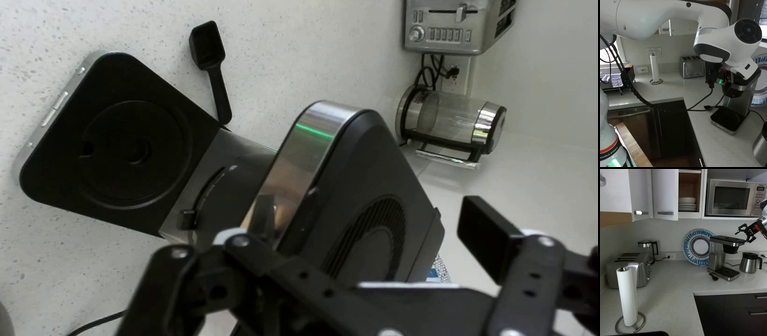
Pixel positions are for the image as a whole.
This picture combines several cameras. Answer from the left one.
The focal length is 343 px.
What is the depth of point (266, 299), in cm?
9.5
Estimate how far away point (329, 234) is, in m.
0.170
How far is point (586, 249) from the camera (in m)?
0.747
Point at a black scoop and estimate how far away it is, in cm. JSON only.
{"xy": [209, 51], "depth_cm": 43.5}
